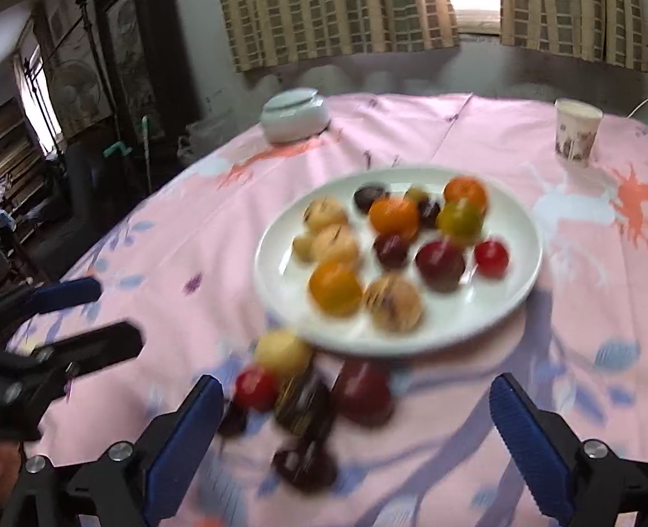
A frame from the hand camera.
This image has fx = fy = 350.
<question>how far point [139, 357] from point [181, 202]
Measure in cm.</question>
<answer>They're about 32 cm apart.</answer>
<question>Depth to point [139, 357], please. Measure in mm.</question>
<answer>Approximately 294 mm.</answer>
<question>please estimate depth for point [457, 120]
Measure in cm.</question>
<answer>Roughly 56 cm.</answer>
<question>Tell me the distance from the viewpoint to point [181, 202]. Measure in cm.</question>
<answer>I'd estimate 54 cm.</answer>
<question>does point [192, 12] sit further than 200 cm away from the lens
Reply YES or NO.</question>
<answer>NO</answer>
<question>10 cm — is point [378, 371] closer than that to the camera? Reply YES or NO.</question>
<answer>NO</answer>
